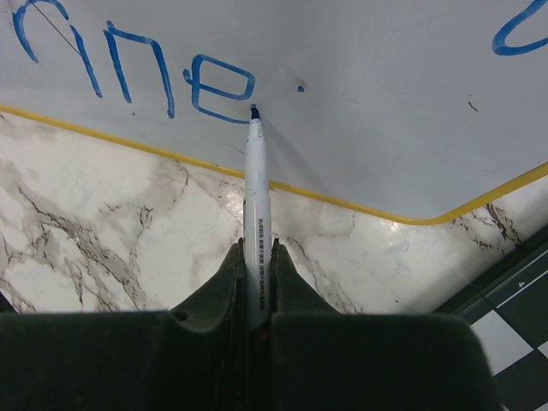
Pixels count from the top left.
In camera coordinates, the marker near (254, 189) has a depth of 4.7 inches.
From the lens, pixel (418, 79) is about 4.3 inches away.
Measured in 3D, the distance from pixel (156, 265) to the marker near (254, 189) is 4.8 inches.
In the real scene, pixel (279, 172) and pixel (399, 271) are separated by 3.8 inches, point to point.
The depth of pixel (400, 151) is 5.7 inches.
